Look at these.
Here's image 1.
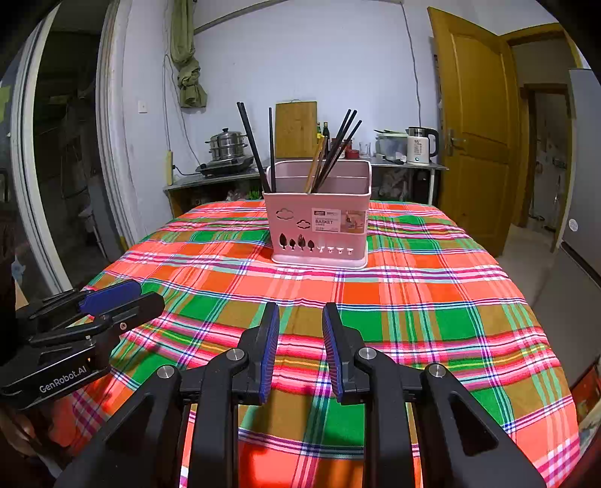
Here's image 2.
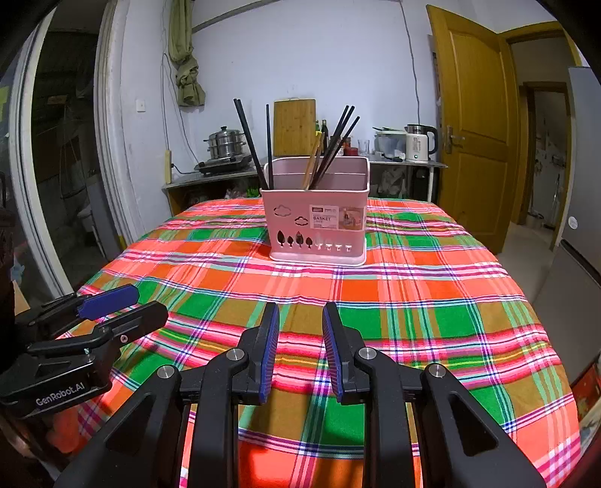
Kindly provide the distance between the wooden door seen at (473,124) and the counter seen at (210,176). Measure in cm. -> 177.5 centimetres
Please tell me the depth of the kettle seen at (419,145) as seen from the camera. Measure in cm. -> 110.6 centimetres
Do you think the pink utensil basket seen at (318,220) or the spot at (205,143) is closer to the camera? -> the pink utensil basket seen at (318,220)
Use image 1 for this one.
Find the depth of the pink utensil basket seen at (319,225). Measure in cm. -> 30.7 centimetres
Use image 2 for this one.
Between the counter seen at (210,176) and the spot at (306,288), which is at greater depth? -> the counter seen at (210,176)
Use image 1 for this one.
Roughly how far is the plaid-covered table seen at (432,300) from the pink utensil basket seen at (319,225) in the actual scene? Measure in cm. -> 17.5 centimetres
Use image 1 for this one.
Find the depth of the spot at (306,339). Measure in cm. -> 21.6 centimetres
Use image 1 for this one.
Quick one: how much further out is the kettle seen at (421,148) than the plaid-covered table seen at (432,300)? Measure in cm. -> 87.6 centimetres
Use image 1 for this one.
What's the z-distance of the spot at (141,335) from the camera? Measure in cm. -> 21.9 centimetres
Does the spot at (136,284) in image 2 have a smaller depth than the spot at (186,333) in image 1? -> nope
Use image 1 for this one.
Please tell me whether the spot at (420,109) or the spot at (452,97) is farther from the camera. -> the spot at (420,109)
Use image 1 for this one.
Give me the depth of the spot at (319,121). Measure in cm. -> 150.2 centimetres
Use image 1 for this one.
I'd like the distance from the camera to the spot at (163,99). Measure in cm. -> 112.5 centimetres
